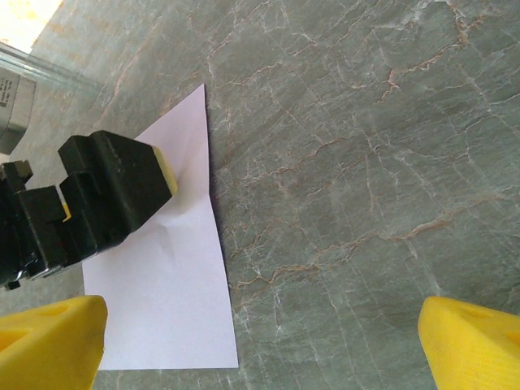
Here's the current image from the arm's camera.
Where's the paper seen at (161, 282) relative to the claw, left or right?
Left
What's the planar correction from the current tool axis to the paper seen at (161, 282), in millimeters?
Left by 76 millimeters and down by 89 millimeters
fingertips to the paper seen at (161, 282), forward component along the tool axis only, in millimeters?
~112 millimeters
